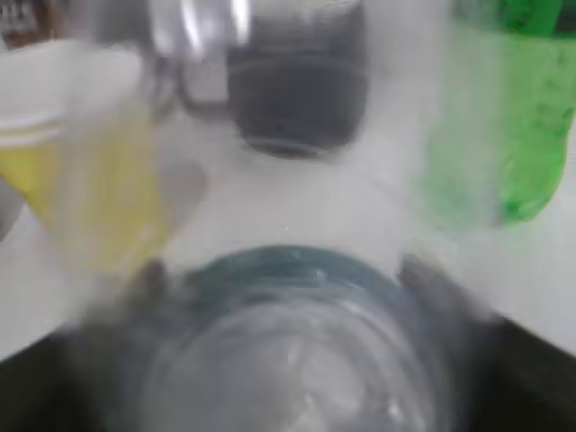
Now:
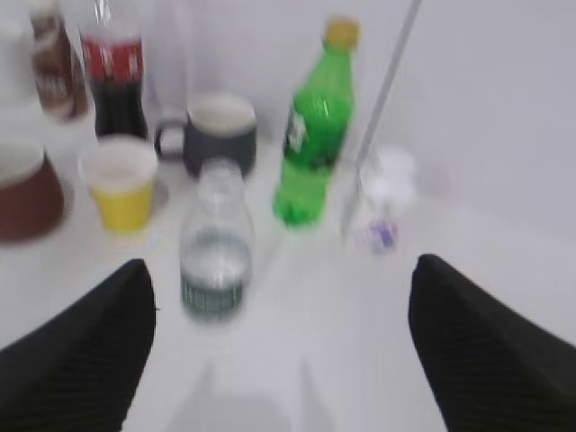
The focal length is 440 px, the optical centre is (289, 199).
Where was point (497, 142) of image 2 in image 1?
out of view
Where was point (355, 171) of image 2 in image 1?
out of view
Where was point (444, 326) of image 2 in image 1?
on the gripper
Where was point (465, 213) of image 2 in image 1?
out of view
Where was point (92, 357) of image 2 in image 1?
on the gripper
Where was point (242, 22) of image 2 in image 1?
out of view
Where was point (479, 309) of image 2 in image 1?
on the gripper
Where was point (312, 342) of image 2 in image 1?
out of view
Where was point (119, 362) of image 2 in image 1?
on the gripper
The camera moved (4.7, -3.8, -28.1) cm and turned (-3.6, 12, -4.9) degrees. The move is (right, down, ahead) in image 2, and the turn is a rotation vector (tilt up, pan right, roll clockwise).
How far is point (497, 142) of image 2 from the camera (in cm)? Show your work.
In image 1: out of view, so can't triangulate
Depth by eye ~ 50.2 cm
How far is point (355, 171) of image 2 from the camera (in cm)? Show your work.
In image 1: out of view, so can't triangulate
Depth by eye ~ 55.8 cm
